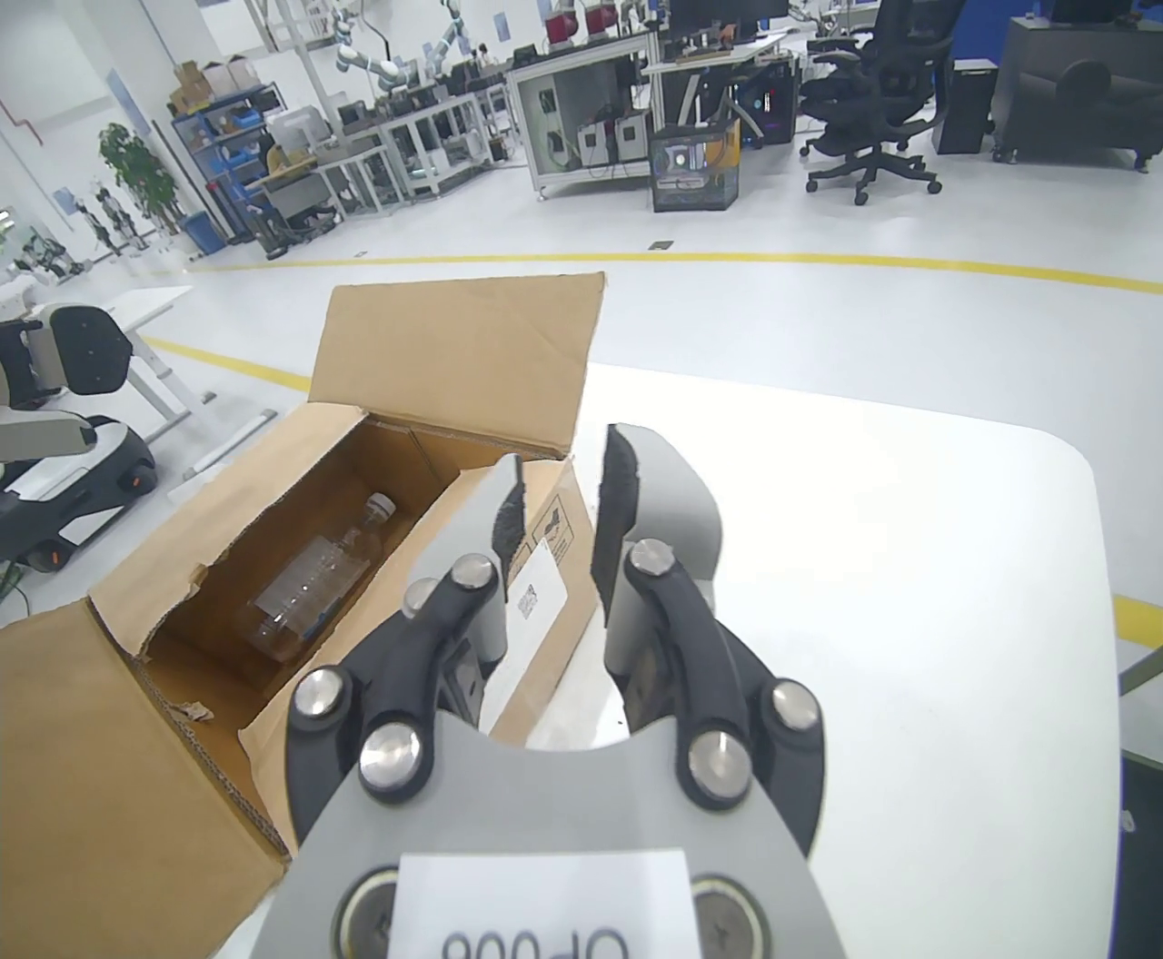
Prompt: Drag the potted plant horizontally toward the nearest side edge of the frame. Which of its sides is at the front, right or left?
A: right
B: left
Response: B

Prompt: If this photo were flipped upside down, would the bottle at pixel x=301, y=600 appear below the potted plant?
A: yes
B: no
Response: B

